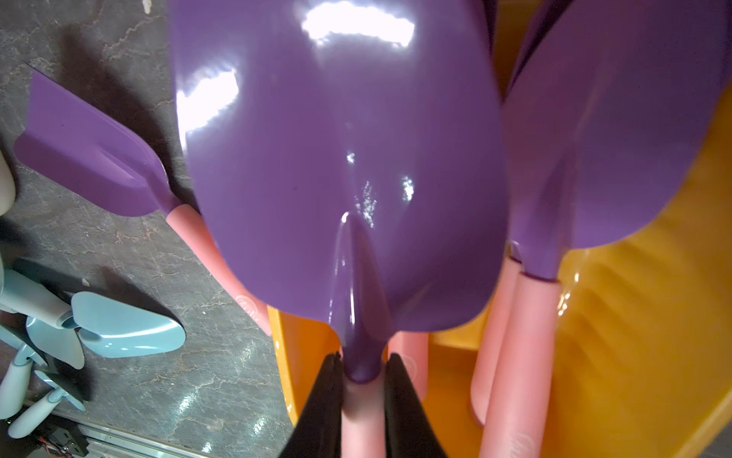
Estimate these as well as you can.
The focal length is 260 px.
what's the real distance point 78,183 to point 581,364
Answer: roughly 33.2 cm
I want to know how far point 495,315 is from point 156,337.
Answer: roughly 28.3 cm
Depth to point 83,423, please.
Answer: roughly 37.2 cm
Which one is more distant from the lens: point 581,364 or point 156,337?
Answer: point 156,337
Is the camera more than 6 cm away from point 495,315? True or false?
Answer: true
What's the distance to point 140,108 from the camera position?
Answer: roughly 16.0 cm
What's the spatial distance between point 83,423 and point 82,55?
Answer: roughly 48.5 cm
